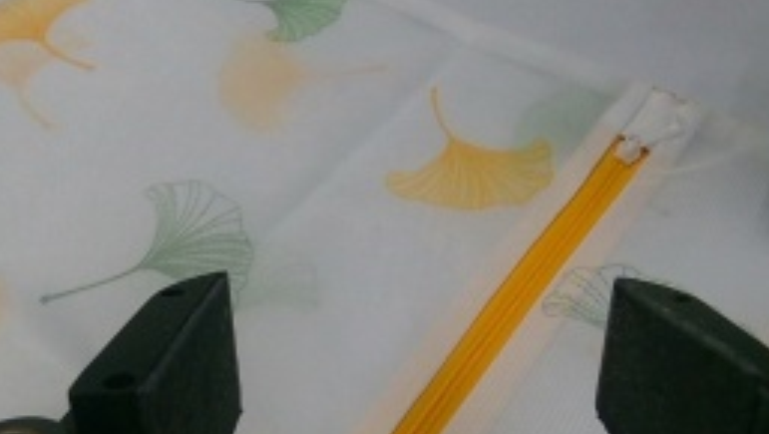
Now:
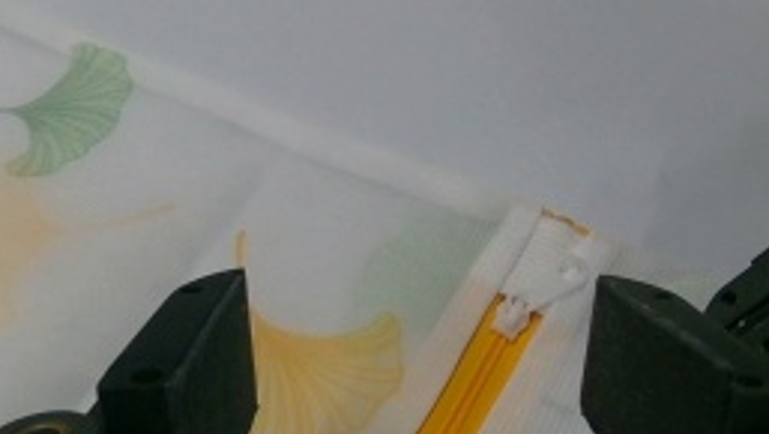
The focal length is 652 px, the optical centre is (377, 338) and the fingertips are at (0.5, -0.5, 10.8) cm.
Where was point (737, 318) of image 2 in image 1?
out of view
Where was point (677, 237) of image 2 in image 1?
[754, 110]
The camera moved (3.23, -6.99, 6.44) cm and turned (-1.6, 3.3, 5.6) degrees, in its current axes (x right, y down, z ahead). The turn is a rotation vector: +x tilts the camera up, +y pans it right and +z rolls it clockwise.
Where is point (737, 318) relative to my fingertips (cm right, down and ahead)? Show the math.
In image 1: out of view, so can't triangulate
Estimated depth: about 12.6 cm
Right of the camera = (x - centre x) * depth / focal length = (737 - 377) * 12.6 / 652 = 7.0 cm
Down from the camera = (y - centre y) * depth / focal length = (318 - 338) * 12.6 / 652 = -0.4 cm
Offset = (right, down, depth) - fingertips = (7.0, -0.4, 12.6) - (0.5, -0.5, 10.8) = (6.5, 0.1, 1.8) cm
If I closed now, would that point be between the fingertips? no
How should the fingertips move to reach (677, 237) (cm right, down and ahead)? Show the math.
In image 1: (754, 110)
Lens distortion: small
Without the rotation = (754, 110) rotated by (1.6, -3.3, -5.6) degrees = (685, 63)
Disparity in y = 63 - 237 = -174 px
Pixels from centre = 63 - 338 = -275 px
Depth = (focal length * move down - pixels from centre * move ahead) / disparity = (652 * (-6.99) - (-275) * 6.44) / (-174) = (-4557.48 - (-1771)) / (-174) = -2786.48 / (-174) = 16.0 cm
Right of the camera = (x - centre x) * depth / focal length = (677 - 377) * 16.0 / 652 = 7.4 cm
Down from the camera = (y - centre y) * depth / focal length = (237 - 338) * 16.0 / 652 = -2.5 cm
Offset = (right, down, depth) - fingertips = (7.4, -2.5, 16.0) - (0.5, -0.5, 10.8) = (6.9, -2.0, 5.2) cm
If I closed now, would that point be between the fingertips? no
